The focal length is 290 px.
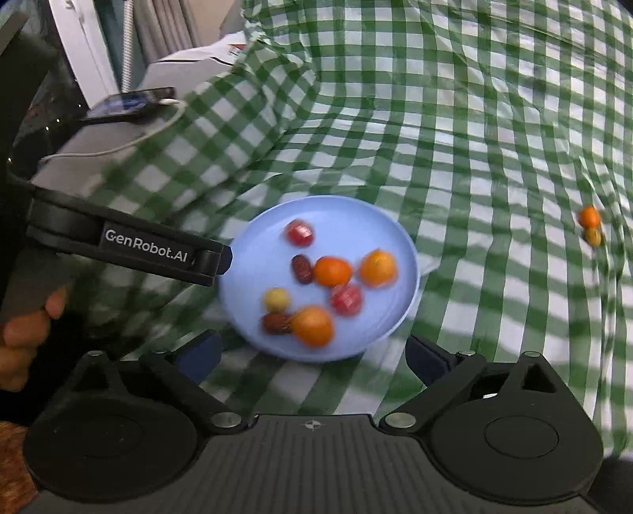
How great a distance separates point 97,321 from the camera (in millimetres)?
237

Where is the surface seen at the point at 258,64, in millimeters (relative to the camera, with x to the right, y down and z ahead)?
(-96, -343, 416)

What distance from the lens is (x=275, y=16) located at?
0.479m

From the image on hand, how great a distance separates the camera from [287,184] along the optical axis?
39.7 centimetres

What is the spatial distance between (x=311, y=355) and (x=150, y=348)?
0.167 meters

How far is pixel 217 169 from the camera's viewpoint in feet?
1.194

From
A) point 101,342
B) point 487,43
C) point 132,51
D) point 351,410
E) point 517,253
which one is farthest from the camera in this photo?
point 132,51

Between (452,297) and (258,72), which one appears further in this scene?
(258,72)

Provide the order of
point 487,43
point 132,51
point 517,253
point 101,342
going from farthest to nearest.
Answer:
point 132,51
point 487,43
point 517,253
point 101,342

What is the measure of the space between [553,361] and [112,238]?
1.183 ft

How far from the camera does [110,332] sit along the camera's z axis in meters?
0.251

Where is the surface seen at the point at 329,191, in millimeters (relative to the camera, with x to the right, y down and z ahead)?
(19, -97, 383)

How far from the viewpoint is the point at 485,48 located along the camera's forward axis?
1.274ft

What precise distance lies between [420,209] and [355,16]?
44.1 centimetres

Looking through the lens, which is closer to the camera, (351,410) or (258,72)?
(351,410)

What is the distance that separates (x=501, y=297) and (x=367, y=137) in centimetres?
34.2

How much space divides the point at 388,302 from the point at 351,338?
0.051 meters

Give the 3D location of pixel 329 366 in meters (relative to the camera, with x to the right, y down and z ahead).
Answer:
(0.013, 0.091, 0.254)

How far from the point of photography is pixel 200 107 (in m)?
0.363

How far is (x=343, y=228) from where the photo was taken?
0.339m

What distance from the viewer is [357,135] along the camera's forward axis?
47.8cm

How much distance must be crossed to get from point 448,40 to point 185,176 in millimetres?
526
